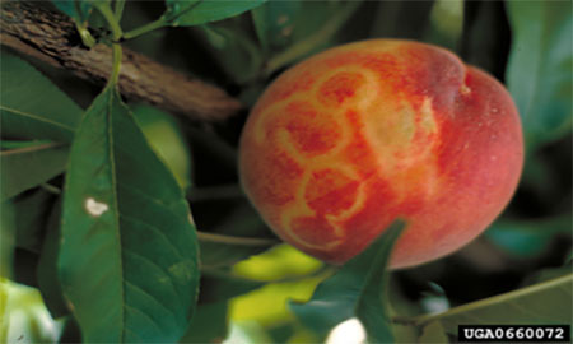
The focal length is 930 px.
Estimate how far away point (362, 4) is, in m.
0.277
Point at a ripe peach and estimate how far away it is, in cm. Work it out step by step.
Location: (382, 152)
Edge pixels: (240, 159), (522, 142)
Span in the image = sqrt((522 - 240)^2 + (159 - 142)^2) = 283 px
Actual span: about 6.7 cm
Depth = focal length * actual span / span in the image = 930 * 6.7 / 283 = 22.0 cm
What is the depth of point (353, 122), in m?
0.214
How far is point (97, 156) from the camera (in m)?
0.200
